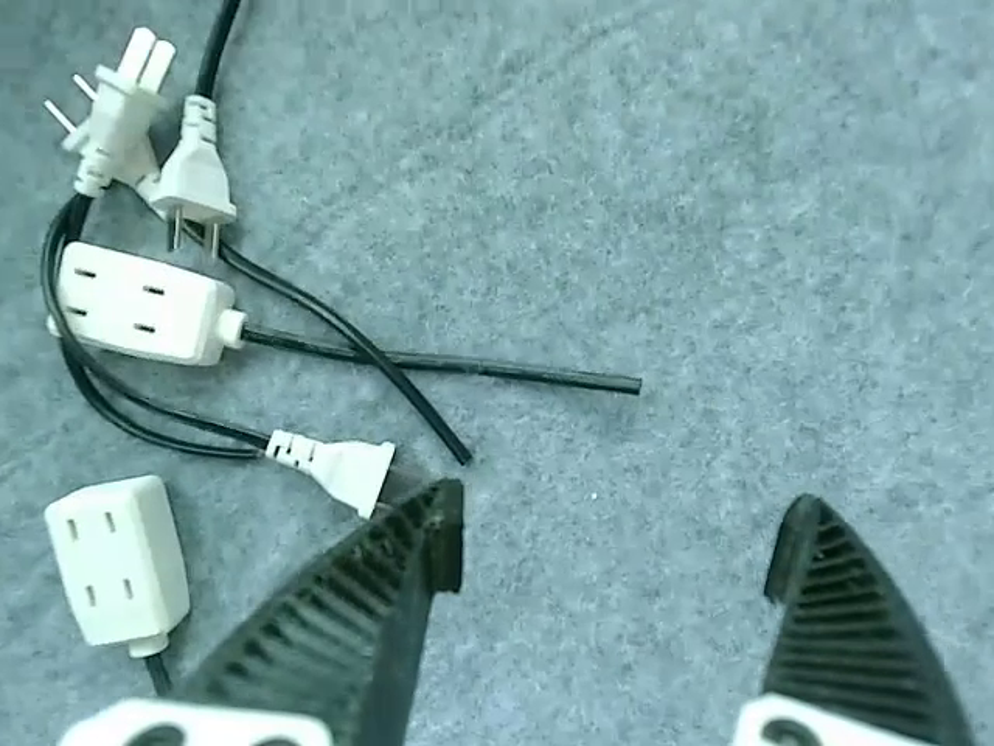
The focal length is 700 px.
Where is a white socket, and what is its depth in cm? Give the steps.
Location: (145, 303)
Edges: (57, 287), (241, 333)
Apparent size = sqrt((241 - 57)^2 + (333 - 287)^2) = 190 px
Physical size ≈ 5.6 cm
Depth = focal length * physical size / apparent size = 700 * 5.6 / 190 = 20.6 cm
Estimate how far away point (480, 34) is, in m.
0.232
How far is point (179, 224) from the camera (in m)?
0.229
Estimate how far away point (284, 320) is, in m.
0.232
